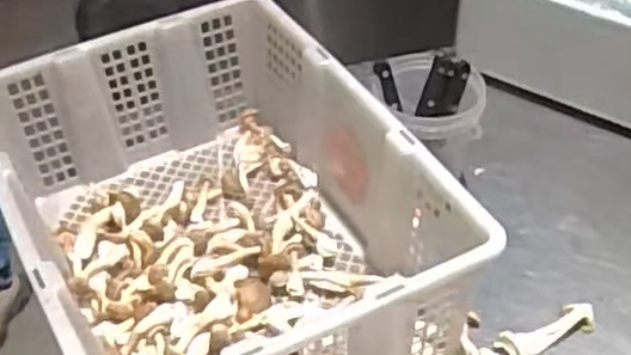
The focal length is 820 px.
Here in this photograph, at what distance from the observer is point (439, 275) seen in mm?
649

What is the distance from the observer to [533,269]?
2.878 feet

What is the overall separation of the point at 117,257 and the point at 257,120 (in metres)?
0.27

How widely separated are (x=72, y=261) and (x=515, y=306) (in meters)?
0.47

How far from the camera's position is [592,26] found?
1.07 m

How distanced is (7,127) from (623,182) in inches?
28.22

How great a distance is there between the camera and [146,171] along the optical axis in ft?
3.34

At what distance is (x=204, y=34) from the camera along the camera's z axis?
0.99 m

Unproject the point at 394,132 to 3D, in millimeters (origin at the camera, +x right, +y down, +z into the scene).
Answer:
(75, -43, 789)

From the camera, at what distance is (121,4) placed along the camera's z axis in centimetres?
149.2

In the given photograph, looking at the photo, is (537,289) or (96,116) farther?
(96,116)

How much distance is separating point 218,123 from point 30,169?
0.765 ft

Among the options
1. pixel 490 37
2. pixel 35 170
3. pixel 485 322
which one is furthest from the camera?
pixel 490 37

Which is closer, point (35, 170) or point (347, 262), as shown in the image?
point (347, 262)

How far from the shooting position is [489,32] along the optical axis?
3.690 ft

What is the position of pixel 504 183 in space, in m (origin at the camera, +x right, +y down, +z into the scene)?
(0.223, 0.008, 0.977)

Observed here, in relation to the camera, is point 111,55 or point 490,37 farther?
point 490,37

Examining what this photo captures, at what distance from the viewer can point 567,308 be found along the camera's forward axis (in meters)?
0.81

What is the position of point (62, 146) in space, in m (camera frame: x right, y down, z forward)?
(-0.302, -0.037, 0.983)

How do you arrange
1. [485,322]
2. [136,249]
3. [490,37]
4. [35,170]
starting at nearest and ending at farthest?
[485,322] → [136,249] → [35,170] → [490,37]

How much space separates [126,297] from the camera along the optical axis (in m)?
0.83

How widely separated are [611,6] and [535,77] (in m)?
0.13

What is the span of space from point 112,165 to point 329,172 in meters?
0.27
